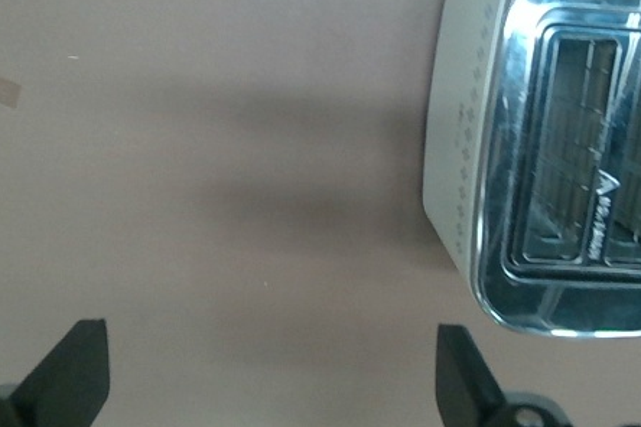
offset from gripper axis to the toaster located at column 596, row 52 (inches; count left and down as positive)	(-7.3, -3.5)
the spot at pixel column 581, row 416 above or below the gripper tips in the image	below
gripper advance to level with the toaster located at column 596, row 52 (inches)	7.3
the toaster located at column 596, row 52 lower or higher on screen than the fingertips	higher
